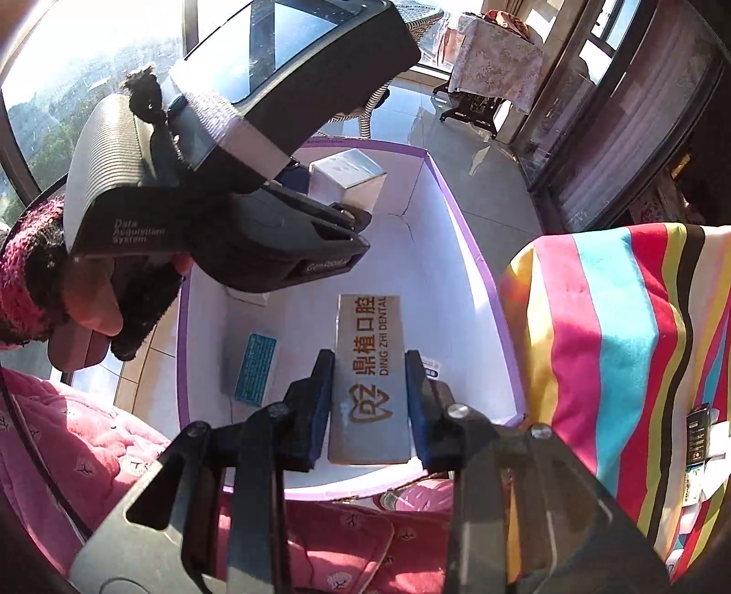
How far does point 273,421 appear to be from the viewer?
2.78 inches

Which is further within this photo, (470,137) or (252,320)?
(470,137)

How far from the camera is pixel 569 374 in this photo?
149mm

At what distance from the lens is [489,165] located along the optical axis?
4.349 ft

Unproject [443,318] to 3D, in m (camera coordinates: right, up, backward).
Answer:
(0.079, -0.033, -0.295)

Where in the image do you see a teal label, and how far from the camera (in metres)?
(254, 368), 0.238 metres

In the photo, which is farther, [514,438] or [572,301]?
[572,301]

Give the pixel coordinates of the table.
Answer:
(616, 329)

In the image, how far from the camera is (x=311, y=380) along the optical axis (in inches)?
3.73

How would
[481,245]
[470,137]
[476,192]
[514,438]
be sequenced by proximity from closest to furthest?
[514,438] → [481,245] → [476,192] → [470,137]

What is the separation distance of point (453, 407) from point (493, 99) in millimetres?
1782

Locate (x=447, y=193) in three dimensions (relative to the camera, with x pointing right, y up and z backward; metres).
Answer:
(0.077, 0.094, -0.266)

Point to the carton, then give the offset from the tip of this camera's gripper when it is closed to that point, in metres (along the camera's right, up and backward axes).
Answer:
(470, 246), offset (0.089, 0.073, -0.109)

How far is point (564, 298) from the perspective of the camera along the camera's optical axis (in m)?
0.177

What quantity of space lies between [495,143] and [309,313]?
5.750 ft

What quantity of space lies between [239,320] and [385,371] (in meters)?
0.212

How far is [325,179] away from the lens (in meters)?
0.164

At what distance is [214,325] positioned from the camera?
9.19 inches

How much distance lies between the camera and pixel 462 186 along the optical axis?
1174 mm

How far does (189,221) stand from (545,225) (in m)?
1.439
